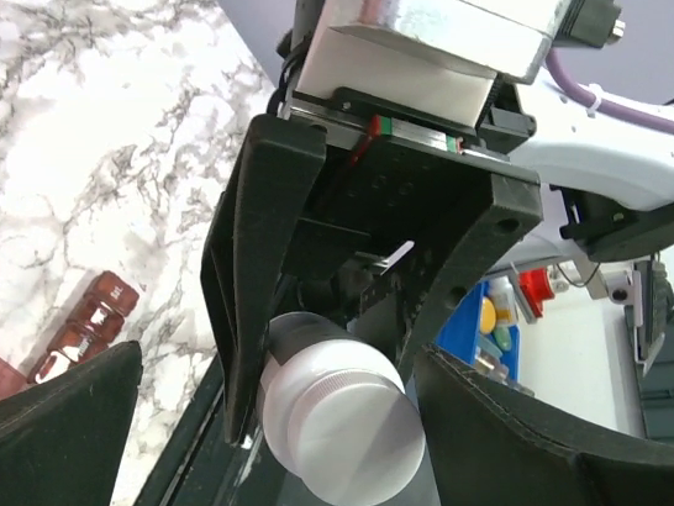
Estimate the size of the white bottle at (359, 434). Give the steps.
Physical span ≈ 6.5 cm
Edge pixels: (268, 350), (409, 480)
Span in pixels = √((409 - 268)² + (480 - 350)²) = 192 px
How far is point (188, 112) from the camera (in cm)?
57.5
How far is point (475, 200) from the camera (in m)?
0.156
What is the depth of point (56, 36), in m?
0.462
